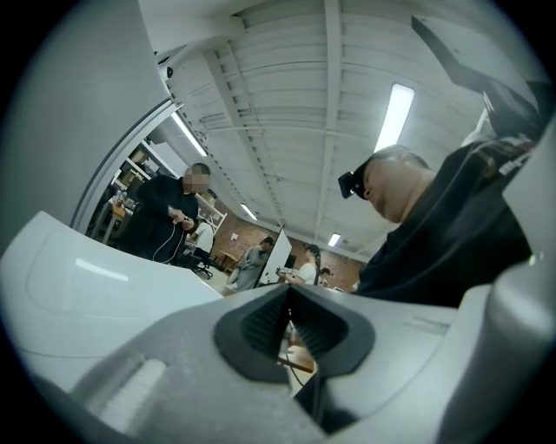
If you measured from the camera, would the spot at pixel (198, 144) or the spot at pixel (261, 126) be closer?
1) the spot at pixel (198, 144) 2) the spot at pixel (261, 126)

2)

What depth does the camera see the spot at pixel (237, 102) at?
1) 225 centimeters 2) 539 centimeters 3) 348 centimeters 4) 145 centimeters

4)

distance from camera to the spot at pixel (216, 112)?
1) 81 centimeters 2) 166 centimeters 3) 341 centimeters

2)

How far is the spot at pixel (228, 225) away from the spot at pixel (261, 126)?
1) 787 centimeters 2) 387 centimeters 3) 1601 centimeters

2)

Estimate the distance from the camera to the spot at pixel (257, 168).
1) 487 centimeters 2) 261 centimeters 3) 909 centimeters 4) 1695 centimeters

2)

